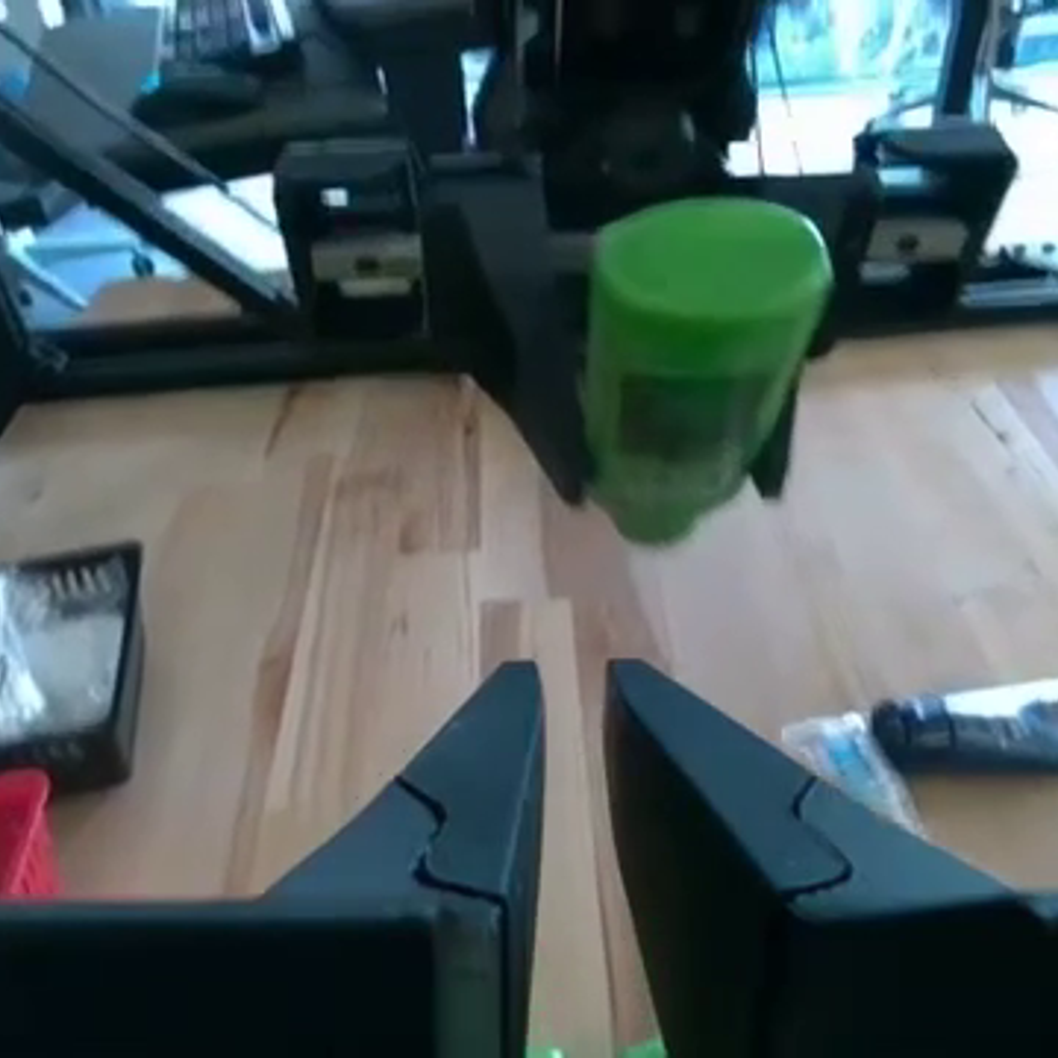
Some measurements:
**Question:** What's the actual width across the green bottle?
**Answer:** My estimate is 37 mm.

